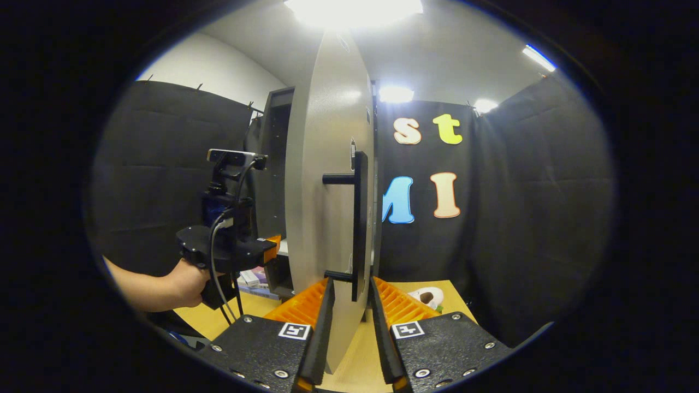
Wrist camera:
Query: If I drew a straight line from the wooden table at (448, 289) to the black bar handle at (359, 218), how long would it be?
Result: approx. 87.6 cm
Query: Where along the depth axis is the black bar handle at (359, 218), counting from the camera?
Result: approx. 13.7 cm
Query: Distance of the spot at pixel (427, 319) from the lens?
Result: approx. 6.2 cm
Query: What distance is there between the door at (322, 180) and the spot at pixel (496, 169)?
Result: approx. 106.4 cm
Query: depth of the wooden table at (448, 289)
Result: approx. 67.5 cm
Query: The spot at pixel (227, 138) is how far from the camera?
Result: approx. 100.5 cm
Query: Estimate depth: the door at (322, 180).
Result: approx. 14.8 cm
Query: If you measured from the camera, would the spot at pixel (403, 185) or the spot at pixel (326, 148) be closer?
Result: the spot at pixel (326, 148)
